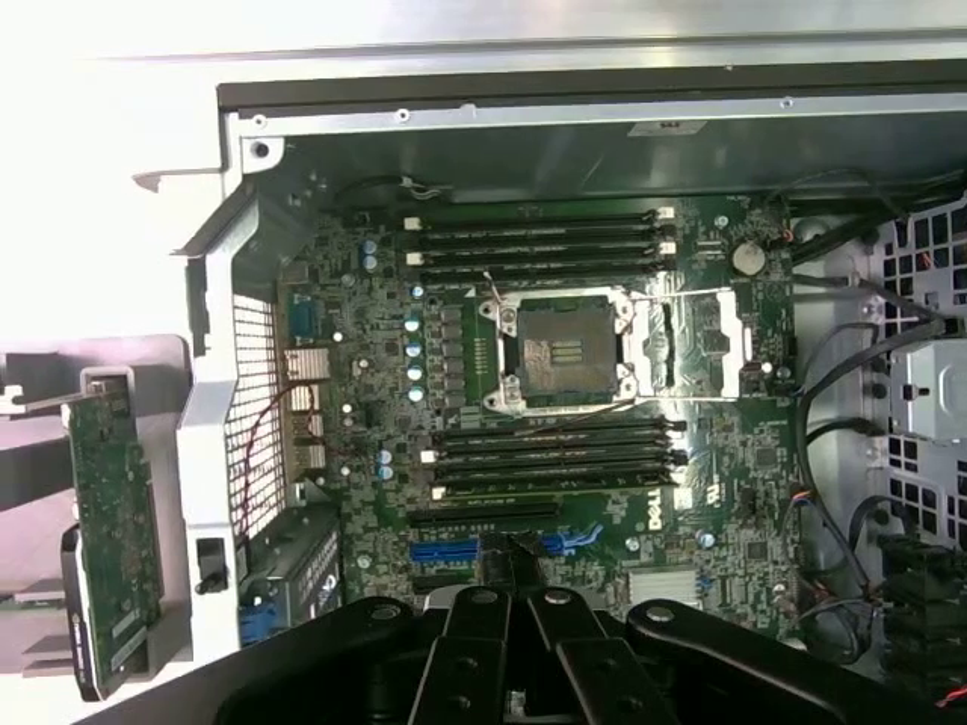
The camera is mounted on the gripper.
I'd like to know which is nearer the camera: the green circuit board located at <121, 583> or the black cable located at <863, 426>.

green circuit board

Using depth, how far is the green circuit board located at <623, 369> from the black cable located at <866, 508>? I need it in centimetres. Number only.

17

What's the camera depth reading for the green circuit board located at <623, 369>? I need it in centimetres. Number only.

36

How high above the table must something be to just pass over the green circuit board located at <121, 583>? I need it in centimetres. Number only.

8

